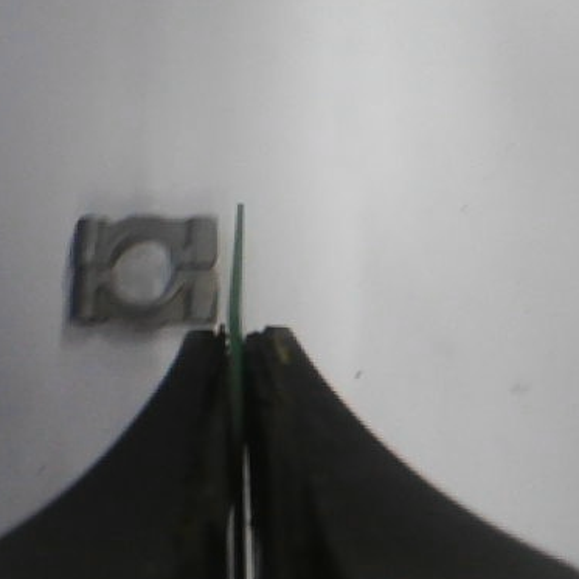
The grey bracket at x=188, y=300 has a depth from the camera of 27 centimetres.
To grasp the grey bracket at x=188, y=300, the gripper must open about 5 centimetres.
